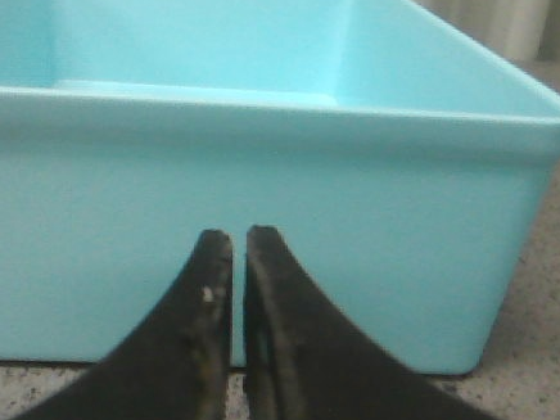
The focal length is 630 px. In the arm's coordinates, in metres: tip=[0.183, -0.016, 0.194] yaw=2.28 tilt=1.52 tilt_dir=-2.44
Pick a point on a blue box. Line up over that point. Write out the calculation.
Blue box: pixel (199, 216)
Where the gripper would land: below the image
Error right in the image ≈ -0.006 m
Error up in the image ≈ 0.075 m
Image right, in the arm's axes = (cos(yaw), sin(yaw)) = (cos(2.28), sin(2.28)) = (-0.651, 0.759)
Image up, in the arm's axes = (-sin(yaw), cos(yaw)) = (-0.759, -0.651)
Move = error right × image right + error up × image up = -0.006 × (-0.651, 0.759) + 0.075 × (-0.759, -0.651) = (-0.053, -0.053) m
Target = tip + move = (0.183, -0.016) + (-0.053, -0.053) = (0.130, -0.069) m
Distance to move = √((-0.053)² + (-0.053)²) = 0.075 m
Lined up already (within 0.02 m)? 0.075 ≥ 0.02, so no
